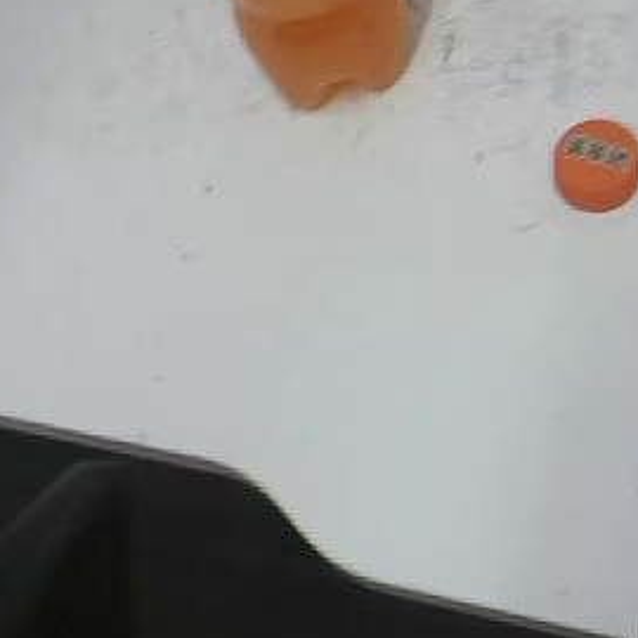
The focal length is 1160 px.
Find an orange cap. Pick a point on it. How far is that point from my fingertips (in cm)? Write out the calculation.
Where the fingertips would meet: pixel (390, 549), depth ≈ 12.1 cm
Orange cap: pixel (601, 159), depth ≈ 36.8 cm
Ahead = object depth − fingertip depth = 36.8 − 12.1 = 24.7 cm
Right of the fingertips ≈ 6.5 cm
Down from the fingertips ≈ -7.2 cm
Straight-line distance = √(ahead² + right² + down²) = √(24.7² + 6.5² + (-7.2)²) = 26.5 cm
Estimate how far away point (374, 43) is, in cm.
38.9
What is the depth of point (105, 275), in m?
0.396
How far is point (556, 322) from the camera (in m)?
0.361
